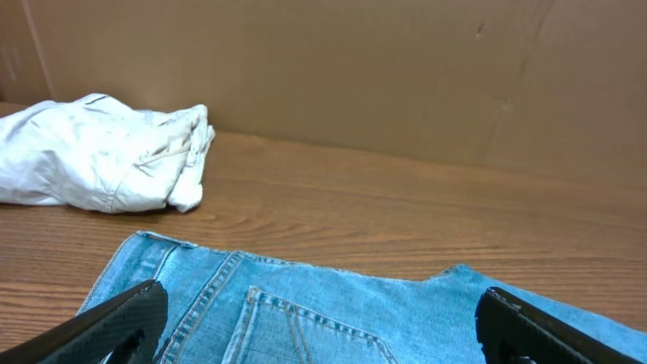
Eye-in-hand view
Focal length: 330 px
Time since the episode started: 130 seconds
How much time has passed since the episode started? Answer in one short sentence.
130 seconds have passed since the episode started.
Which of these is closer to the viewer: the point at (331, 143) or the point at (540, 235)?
The point at (540, 235)
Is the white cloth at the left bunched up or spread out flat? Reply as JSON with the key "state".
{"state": "bunched up"}
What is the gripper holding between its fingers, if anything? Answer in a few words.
Nothing clearly in its grip
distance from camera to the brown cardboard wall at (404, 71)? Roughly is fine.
Approx. 0.56 meters
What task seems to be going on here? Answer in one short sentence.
The robot seems to be handling clothes on a table, perhaps to fold or sort them.
